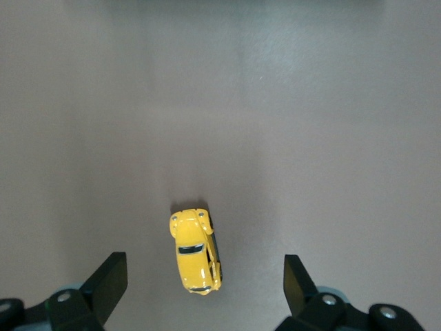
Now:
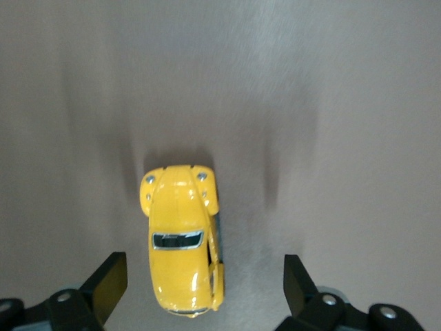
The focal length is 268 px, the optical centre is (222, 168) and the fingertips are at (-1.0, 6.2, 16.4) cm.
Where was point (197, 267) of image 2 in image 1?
[202, 263]
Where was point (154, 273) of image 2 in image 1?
[180, 268]
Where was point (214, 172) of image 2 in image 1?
[208, 211]
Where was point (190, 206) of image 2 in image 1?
[196, 231]
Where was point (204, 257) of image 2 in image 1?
[205, 257]
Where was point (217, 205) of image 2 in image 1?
[211, 229]
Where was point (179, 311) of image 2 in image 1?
[195, 286]
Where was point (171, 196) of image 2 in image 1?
[186, 226]
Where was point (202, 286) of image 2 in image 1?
[206, 274]
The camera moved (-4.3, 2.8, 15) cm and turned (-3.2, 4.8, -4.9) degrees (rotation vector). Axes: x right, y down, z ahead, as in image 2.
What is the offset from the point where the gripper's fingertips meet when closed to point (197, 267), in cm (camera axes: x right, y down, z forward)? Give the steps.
In image 1: (202, 263)
Lens distortion: small
With the camera's turn undone = (202, 263) rotated by (3.2, -4.8, 4.9) degrees = (172, 244)
Shift in x = 172 - 197 = -25 px
Pixels from centre = 172 - 222 = -50 px
Depth = (focal length * move right - pixels from centre * move ahead) / shift = (268 * (-4.3) - (-50) * 15) / (-25) = (-1152.4 - (-750)) / (-25) = -402.4 / (-25) = 16.1 cm
Right of the camera = (x - centre x) * depth / focal length = (197 - 222) * 16.1 / 268 = -1.5 cm
Down from the camera = (y - centre y) * depth / focal length = (267 - 168) * 16.1 / 268 = 5.9 cm
Offset = (right, down, depth) - fingertips = (-1.5, 5.9, 16.1) - (-1.0, 6.2, 16.4) = (-0.5, -0.3, -0.3) cm
Would closing now pinch that exact spot? yes
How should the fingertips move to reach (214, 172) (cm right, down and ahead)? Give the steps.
In image 1: (208, 211)
Lens distortion: small
With the camera's turn undone = (208, 211) rotated by (3.2, -4.8, 4.9) degrees = (183, 194)
Shift in x = 183 - 214 = -31 px
Pixels from centre = 183 - 222 = -39 px
Depth = (focal length * move right - pixels from centre * move ahead) / shift = (268 * (-4.3) - (-39) * 15) / (-31) = (-1152.4 - (-585)) / (-31) = -567.4 / (-31) = 18.3 cm
Right of the camera = (x - centre x) * depth / focal length = (214 - 222) * 18.3 / 268 = -0.5 cm
Down from the camera = (y - centre y) * depth / focal length = (172 - 168) * 18.3 / 268 = 0.3 cm
Offset = (right, down, depth) - fingertips = (-0.5, 0.3, 18.3) - (-1.0, 6.2, 16.4) = (0.5, -5.9, 1.9) cm
Would closing now pinch that exact spot? no
